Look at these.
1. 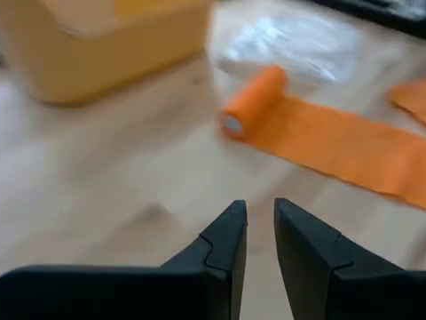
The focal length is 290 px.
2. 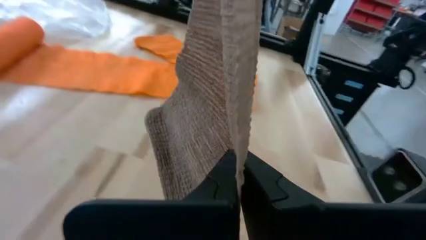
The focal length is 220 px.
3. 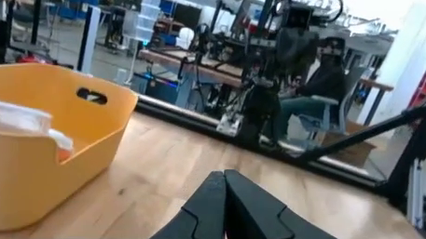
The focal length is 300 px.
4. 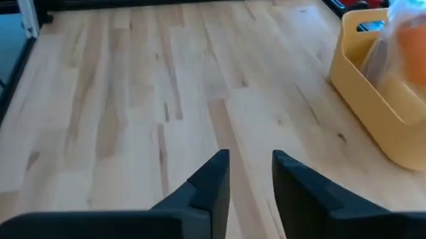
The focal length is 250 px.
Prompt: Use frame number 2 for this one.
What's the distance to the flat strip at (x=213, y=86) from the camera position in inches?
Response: 5.3 inches.

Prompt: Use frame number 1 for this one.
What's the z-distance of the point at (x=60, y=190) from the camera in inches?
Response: 9.7 inches.

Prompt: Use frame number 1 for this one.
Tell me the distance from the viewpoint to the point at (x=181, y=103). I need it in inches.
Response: 13.0 inches.

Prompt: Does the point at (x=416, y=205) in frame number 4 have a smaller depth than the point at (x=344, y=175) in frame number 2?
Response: No.

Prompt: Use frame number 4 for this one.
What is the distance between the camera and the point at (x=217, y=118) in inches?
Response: 16.0 inches.

